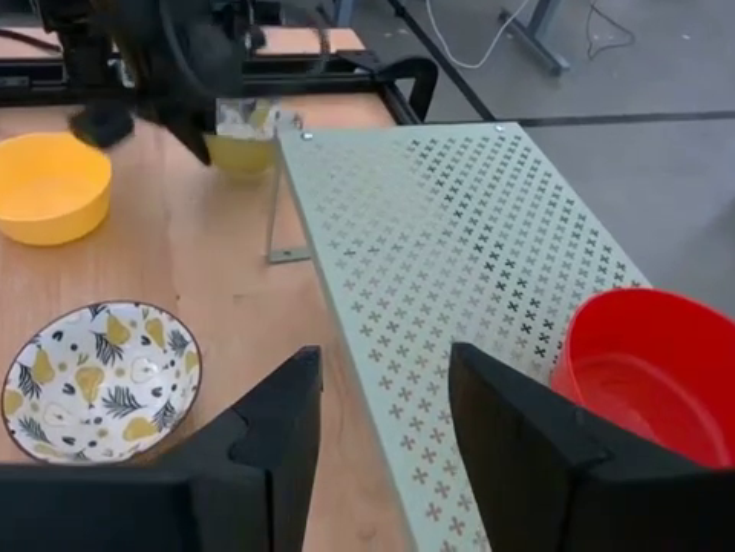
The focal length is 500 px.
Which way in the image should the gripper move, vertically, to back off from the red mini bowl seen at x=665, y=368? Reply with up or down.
Up.
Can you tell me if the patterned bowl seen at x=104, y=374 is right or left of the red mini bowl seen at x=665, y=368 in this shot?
Left.
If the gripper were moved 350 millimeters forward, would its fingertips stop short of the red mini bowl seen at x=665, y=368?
No.
